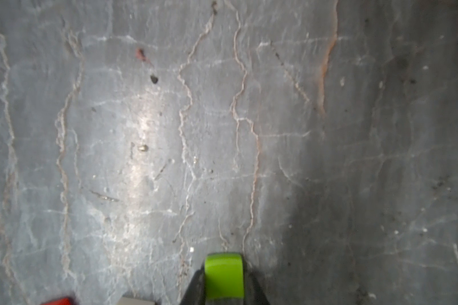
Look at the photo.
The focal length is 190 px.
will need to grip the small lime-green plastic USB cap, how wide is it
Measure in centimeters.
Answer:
Approximately 1.8 cm.
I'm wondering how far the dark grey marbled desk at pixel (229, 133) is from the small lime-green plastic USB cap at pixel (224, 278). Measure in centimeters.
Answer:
Approximately 6.3 cm.
